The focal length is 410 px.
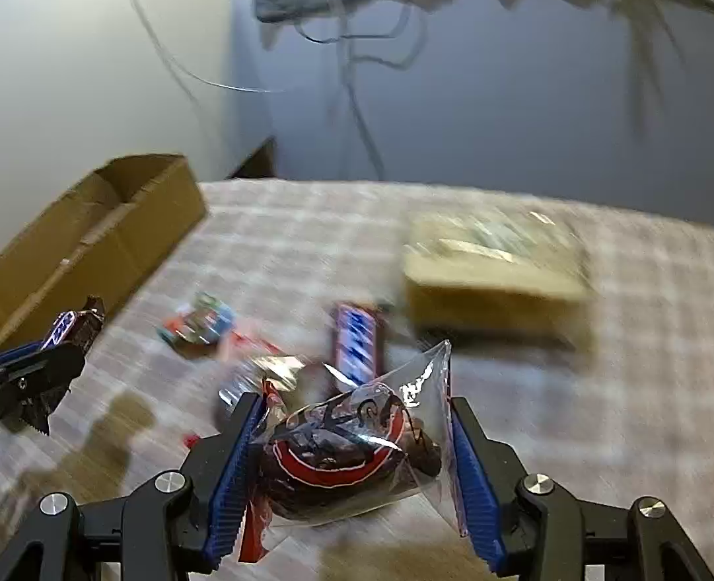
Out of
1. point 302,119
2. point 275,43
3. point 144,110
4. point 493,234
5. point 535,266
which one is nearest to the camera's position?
point 535,266

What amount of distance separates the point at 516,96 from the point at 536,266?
0.525 m

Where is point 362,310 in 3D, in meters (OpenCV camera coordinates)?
(0.003, 0.011, 0.226)

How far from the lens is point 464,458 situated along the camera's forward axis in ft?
0.294

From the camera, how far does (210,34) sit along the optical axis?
0.578m

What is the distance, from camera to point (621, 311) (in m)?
0.214

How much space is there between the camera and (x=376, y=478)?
0.280ft

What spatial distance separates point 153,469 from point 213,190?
0.984 ft

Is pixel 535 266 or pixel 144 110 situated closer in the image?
pixel 535 266

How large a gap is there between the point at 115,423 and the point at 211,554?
0.204 m

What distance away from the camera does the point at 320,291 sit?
271mm

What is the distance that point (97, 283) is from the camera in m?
0.268

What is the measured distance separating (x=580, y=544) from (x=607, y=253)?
0.250m

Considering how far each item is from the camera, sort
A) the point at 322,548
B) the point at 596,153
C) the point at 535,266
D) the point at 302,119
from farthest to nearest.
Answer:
the point at 302,119, the point at 596,153, the point at 535,266, the point at 322,548

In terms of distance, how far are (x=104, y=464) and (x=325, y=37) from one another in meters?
0.712

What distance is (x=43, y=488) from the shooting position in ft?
0.602

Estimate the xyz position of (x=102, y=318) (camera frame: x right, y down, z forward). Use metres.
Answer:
(-0.134, 0.014, 0.184)

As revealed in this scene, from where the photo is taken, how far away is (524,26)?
49.9 cm

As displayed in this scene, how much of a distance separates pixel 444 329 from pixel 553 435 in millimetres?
84

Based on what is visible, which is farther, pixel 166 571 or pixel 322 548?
pixel 322 548

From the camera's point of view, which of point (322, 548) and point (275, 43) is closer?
point (322, 548)

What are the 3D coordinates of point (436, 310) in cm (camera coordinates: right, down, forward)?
(4.3, 1.1, 21.4)

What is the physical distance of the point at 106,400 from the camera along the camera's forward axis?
230mm
